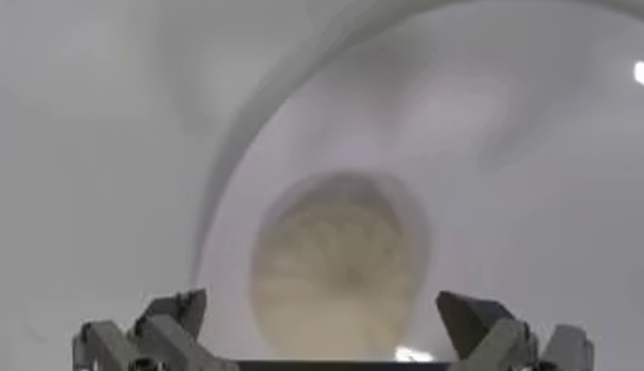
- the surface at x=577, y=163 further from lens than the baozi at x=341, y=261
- yes
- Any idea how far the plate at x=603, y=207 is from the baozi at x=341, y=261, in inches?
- 5.7 in
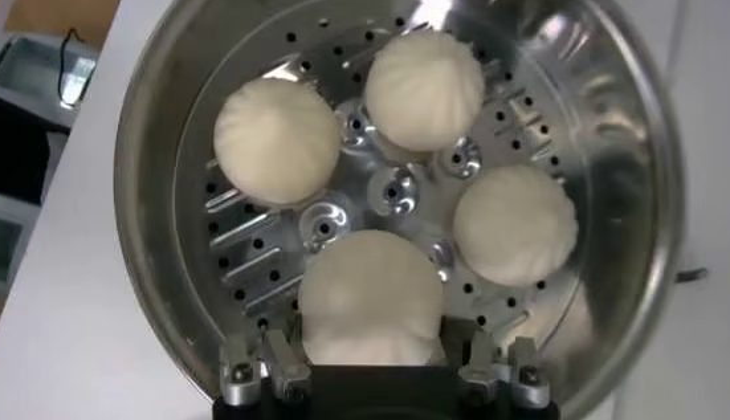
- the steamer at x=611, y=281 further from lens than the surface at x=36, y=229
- no
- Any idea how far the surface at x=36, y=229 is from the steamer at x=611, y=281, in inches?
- 18.8 in
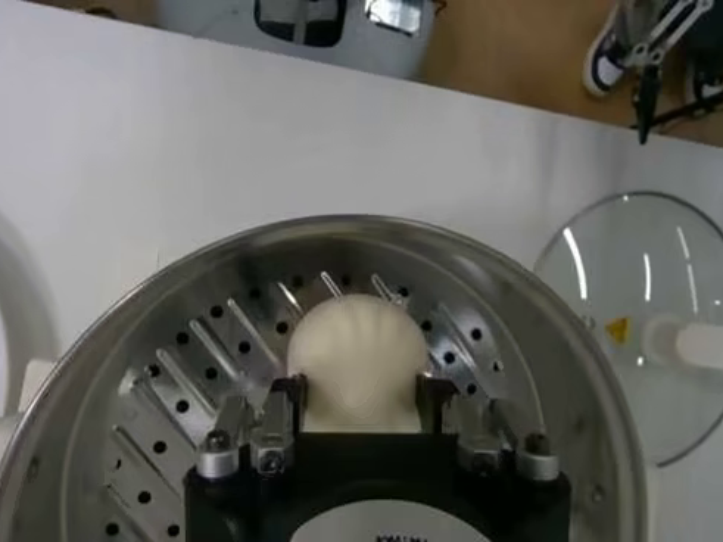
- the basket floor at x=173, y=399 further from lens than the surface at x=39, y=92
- no
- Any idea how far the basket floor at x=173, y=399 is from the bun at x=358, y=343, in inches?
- 4.2 in
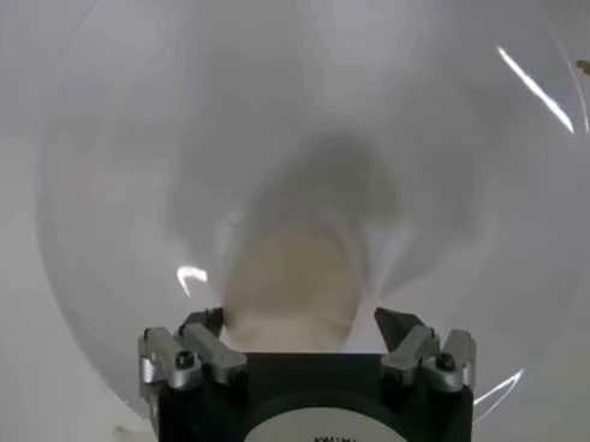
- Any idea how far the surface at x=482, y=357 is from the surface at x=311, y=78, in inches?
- 8.0 in
